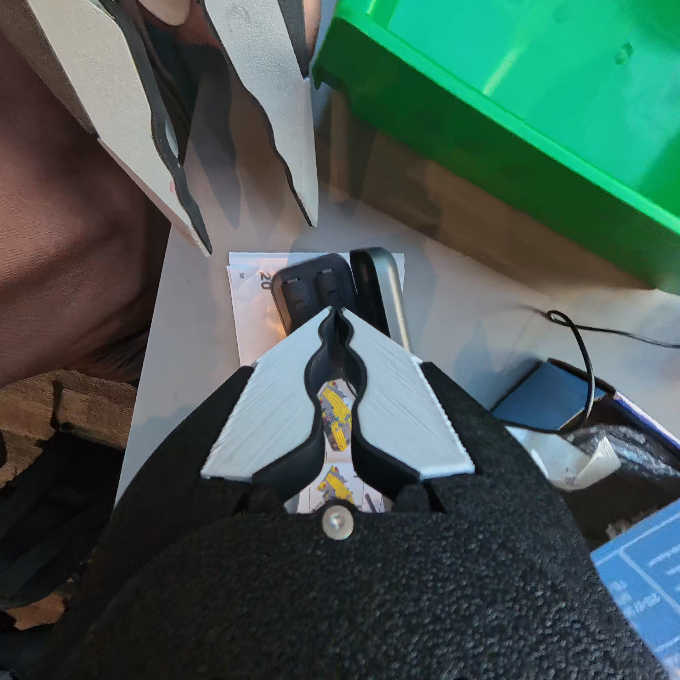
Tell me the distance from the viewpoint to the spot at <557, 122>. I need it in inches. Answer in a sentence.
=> The depth of the spot at <557, 122> is 7.1 in.
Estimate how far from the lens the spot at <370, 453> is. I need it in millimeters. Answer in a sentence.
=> In this image, the depth of the spot at <370, 453> is roughly 69 mm.
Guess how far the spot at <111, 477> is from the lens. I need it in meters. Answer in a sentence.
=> From the viewpoint of this photo, the spot at <111, 477> is 0.981 m away.
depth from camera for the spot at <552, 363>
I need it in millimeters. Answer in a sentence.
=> From the lens, the spot at <552, 363> is about 228 mm away.
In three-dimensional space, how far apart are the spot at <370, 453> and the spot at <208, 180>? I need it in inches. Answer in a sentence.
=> Measured in 3D, the distance from the spot at <370, 453> to the spot at <208, 180> is 8.1 in.
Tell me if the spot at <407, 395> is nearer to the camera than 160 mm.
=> yes
